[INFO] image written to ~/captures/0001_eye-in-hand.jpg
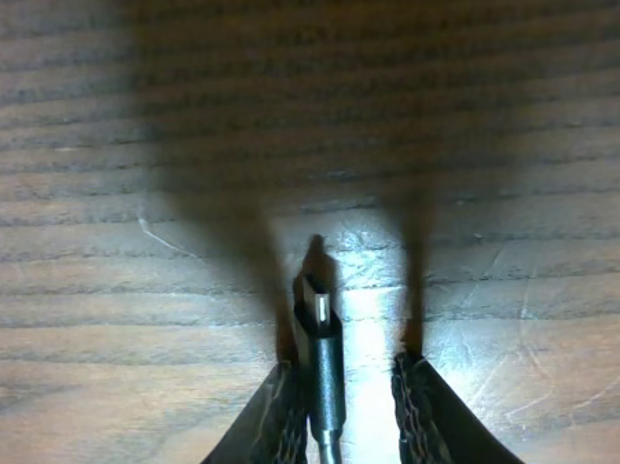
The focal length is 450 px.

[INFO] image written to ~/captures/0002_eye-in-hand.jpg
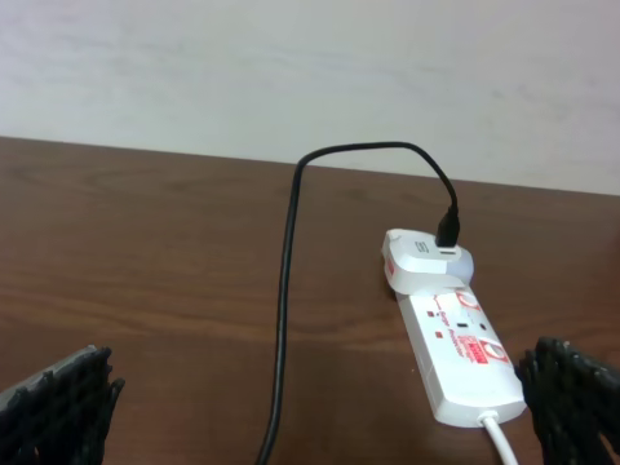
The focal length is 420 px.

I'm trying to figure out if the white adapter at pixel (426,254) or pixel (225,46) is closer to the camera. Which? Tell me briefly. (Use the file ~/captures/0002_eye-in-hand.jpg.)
The white adapter at pixel (426,254).
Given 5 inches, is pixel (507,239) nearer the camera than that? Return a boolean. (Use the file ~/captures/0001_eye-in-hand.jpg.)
true
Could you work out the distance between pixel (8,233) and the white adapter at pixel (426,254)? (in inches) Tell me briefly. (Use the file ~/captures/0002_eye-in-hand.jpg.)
Just about 15.4 inches.
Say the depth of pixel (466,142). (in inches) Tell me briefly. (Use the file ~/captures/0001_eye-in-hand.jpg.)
Roughly 2.4 inches.
